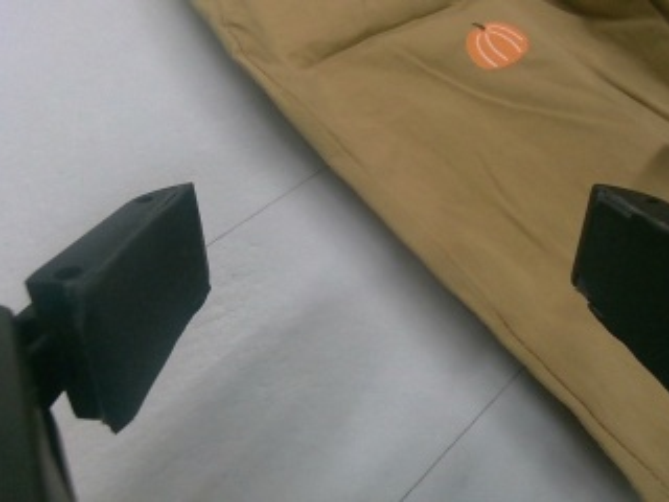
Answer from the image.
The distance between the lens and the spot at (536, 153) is 169 millimeters.
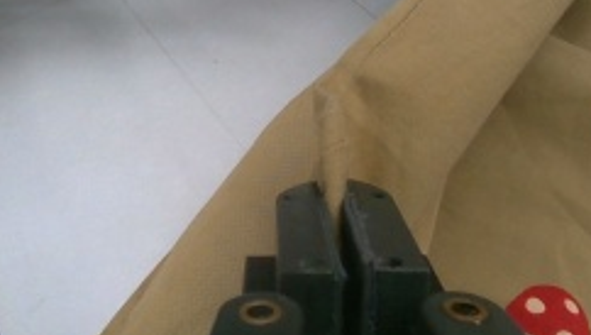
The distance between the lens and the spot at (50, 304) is 181 millimeters.
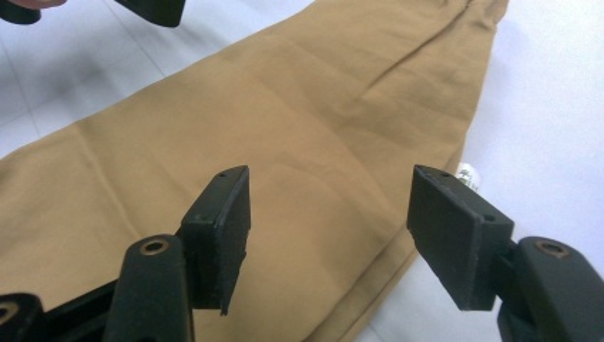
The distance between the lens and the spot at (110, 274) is 149 millimeters.
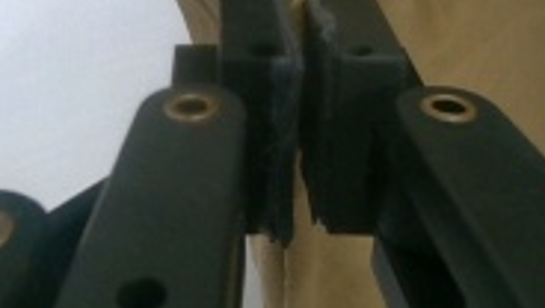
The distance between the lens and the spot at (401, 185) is 80 millimeters.
